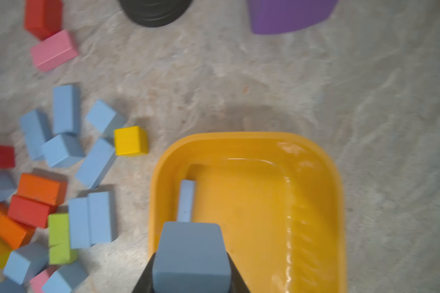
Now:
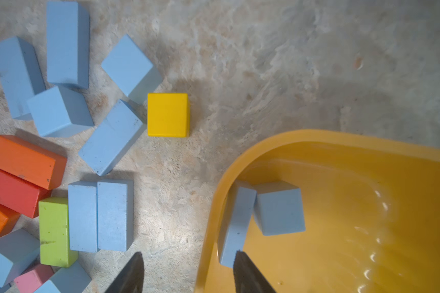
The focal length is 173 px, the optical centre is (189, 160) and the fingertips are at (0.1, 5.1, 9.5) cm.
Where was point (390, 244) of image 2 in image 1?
[294, 204]
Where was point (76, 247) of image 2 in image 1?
[75, 245]
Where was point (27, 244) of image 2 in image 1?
[40, 251]
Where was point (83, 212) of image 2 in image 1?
[79, 218]
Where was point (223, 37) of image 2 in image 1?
[161, 89]
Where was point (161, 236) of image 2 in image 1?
[137, 229]
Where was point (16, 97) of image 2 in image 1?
[34, 146]
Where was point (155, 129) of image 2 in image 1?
[121, 150]
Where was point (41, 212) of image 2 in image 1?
[50, 224]
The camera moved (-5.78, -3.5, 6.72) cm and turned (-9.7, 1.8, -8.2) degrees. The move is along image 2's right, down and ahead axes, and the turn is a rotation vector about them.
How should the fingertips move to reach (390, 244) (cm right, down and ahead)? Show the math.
Match in image 1: (294, 204)
Lens distortion: small
With the camera's turn undone = (294, 204) rotated by (9.7, -1.8, 8.2) degrees = (278, 187)
Disparity in x = 278 - 390 = -112 px
Pixels from centre = 278 - 189 = 89 px
Depth = (focal length * move right - pixels from centre * move ahead) / disparity = (173 * (-5.78) - 89 * 6.72) / (-112) = (-999.94 - 598.08) / (-112) = -1598.02 / (-112) = 14.3 cm
Right of the camera: about 16.8 cm
Down from the camera: about 6.5 cm
From the fingertips = (right, down, depth) - fingertips = (16.8, 6.5, 14.3) - (0.1, 5.1, 9.5) = (16.7, 1.4, 4.8) cm
Between the fingers? no
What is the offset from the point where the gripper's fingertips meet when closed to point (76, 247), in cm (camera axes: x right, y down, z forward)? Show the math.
Match in image 1: (75, 245)
Lens distortion: small
With the camera's turn undone = (75, 245) rotated by (9.7, -1.8, 8.2) degrees = (65, 196)
Disparity in y = 196 - 247 = -51 px
Pixels from centre = 196 - 160 = 36 px
Depth = (focal length * move down - pixels from centre * move ahead) / disparity = (173 * (-3.5) - 36 * 6.72) / (-51) = (-605.5 - 241.92) / (-51) = -847.42 / (-51) = 16.6 cm
Right of the camera: about -10.9 cm
Down from the camera: about 7.8 cm
From the fingertips = (right, down, depth) - fingertips = (-10.9, 7.8, 16.6) - (0.1, 5.1, 9.5) = (-11.0, 2.7, 7.1) cm
Between the fingers? no
